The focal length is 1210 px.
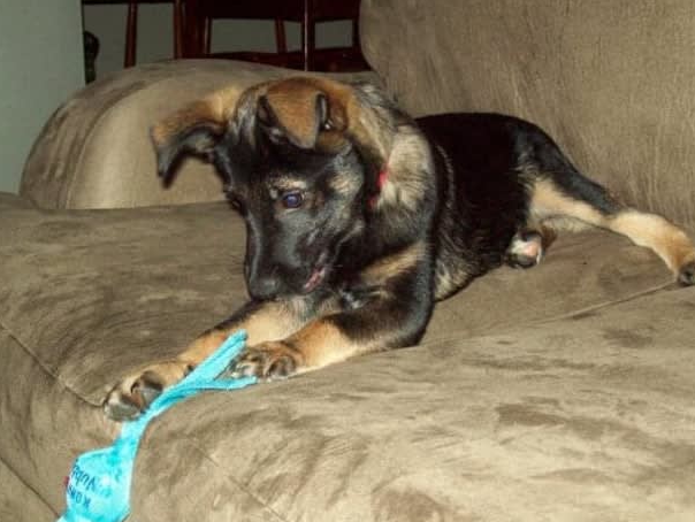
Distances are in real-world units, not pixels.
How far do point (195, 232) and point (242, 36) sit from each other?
5921 millimetres

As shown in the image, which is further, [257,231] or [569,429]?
[257,231]

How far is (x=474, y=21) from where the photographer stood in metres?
2.74

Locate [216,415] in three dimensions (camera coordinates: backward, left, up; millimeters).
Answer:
(-1509, 163, -193)

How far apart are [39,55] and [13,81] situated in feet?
0.45

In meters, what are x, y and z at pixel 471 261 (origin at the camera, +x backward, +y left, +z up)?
(-2.42, -0.25, 0.00)

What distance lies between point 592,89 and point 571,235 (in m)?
0.33

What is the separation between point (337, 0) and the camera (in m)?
5.02

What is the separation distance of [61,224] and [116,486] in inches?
37.8

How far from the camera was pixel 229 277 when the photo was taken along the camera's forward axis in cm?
220

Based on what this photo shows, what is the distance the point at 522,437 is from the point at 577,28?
4.40ft

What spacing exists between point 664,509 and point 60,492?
0.97 meters

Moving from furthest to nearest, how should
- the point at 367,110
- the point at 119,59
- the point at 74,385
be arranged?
1. the point at 119,59
2. the point at 367,110
3. the point at 74,385

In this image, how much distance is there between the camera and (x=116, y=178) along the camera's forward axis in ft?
8.58

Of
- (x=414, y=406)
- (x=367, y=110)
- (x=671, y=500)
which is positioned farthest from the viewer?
(x=367, y=110)

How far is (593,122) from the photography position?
8.15 ft

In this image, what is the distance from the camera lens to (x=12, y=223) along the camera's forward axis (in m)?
2.41

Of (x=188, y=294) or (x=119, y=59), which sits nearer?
(x=188, y=294)

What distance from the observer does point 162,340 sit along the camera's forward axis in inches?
74.2

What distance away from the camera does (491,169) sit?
8.55 ft

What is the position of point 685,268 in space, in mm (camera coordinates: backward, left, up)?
(-2216, -613, -14)

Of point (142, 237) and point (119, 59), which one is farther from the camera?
point (119, 59)

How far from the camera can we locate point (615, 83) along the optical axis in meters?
2.39
